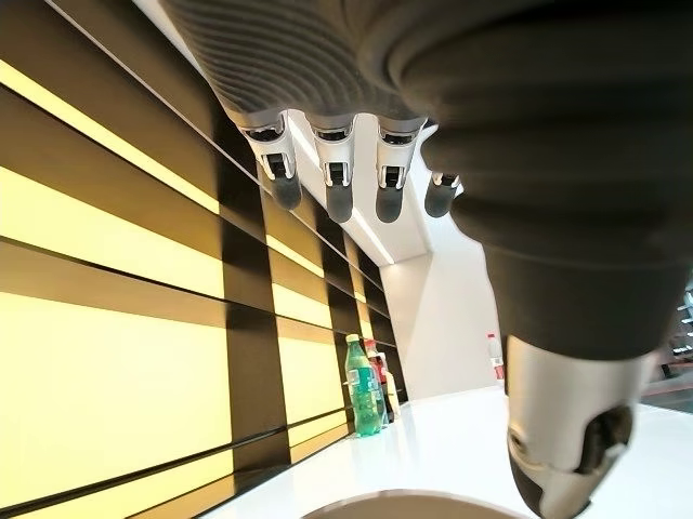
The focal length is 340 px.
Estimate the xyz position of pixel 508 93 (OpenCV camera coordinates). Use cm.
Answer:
(2.4, -2.9, 5.3)

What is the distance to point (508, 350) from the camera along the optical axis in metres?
0.089

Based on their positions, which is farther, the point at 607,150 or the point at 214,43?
the point at 214,43

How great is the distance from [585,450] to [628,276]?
5.0 cm

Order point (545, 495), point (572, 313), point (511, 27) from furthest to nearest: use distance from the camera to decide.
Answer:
point (545, 495) > point (572, 313) > point (511, 27)

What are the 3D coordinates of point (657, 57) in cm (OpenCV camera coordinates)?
(4.1, -3.0, 4.5)

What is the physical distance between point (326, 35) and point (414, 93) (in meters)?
0.024

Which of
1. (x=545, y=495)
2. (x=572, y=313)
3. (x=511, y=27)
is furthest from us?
(x=545, y=495)

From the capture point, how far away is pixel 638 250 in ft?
0.188

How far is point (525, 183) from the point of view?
0.059m

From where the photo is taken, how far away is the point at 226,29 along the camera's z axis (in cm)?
7.3

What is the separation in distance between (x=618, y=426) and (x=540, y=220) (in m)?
0.057

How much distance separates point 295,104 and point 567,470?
12.5 centimetres

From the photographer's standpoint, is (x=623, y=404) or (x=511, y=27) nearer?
(x=511, y=27)

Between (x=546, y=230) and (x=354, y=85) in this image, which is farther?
(x=354, y=85)

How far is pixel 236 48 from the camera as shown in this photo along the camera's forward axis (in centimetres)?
7.7

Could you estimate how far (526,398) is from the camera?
87 mm

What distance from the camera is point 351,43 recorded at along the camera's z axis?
6.8 cm

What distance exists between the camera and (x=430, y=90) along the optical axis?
6.1 cm

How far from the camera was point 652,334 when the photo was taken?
0.068 meters

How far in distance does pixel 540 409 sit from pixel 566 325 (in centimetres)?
2.7

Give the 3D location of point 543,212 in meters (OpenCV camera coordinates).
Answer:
(0.034, -0.012, 0.061)

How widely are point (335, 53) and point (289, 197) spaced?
0.350ft
